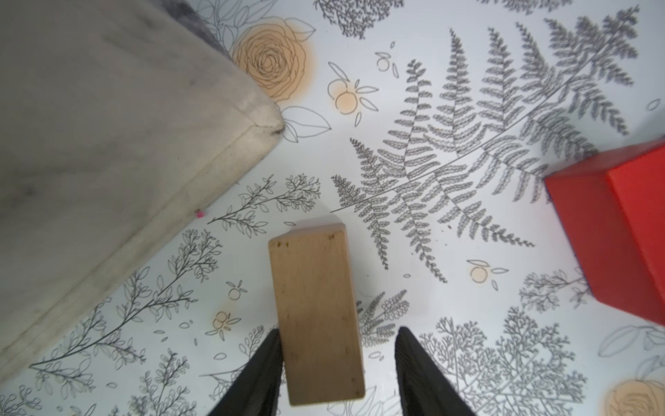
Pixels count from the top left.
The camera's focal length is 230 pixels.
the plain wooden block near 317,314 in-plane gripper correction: 1 centimetre to the left, 2 centimetres up.
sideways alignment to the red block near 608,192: 10 centimetres to the right.
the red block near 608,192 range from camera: 8 centimetres.
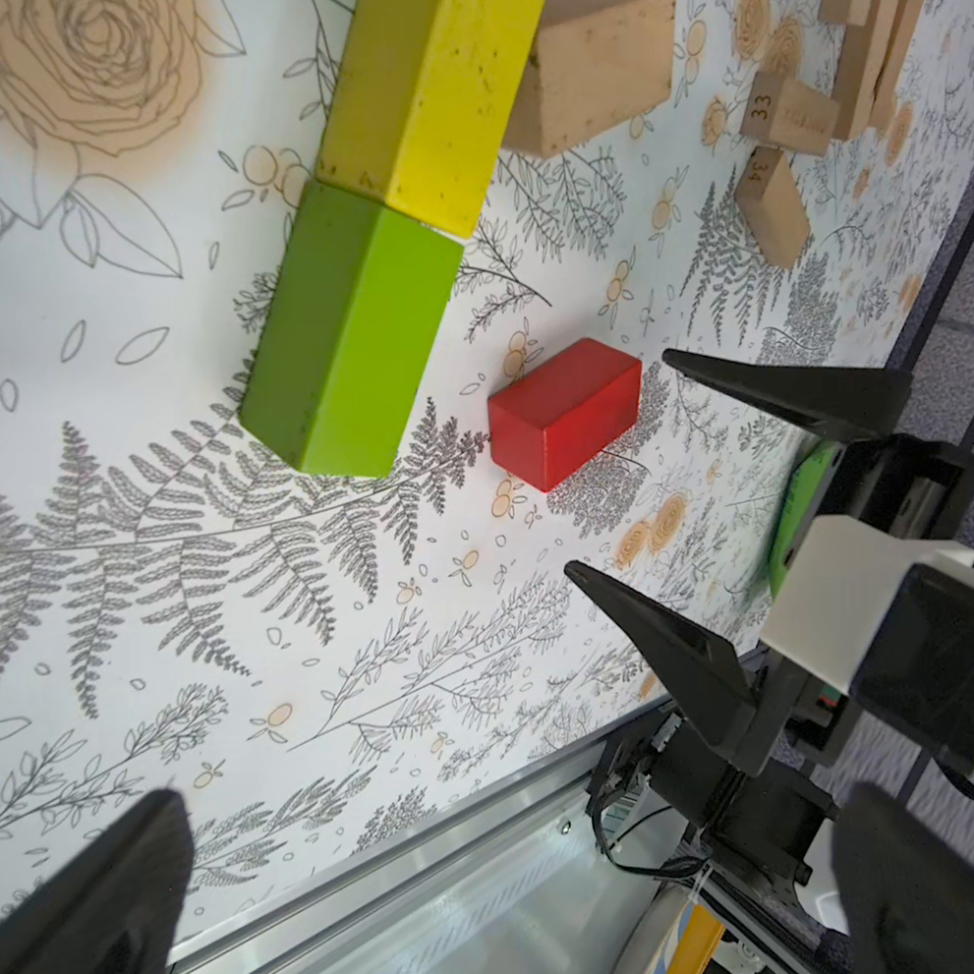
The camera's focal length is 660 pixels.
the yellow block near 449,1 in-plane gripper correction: 1 centimetre to the left, 10 centimetres up.
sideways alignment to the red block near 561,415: 2 centimetres to the right.
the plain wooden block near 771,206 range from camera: 32 centimetres.
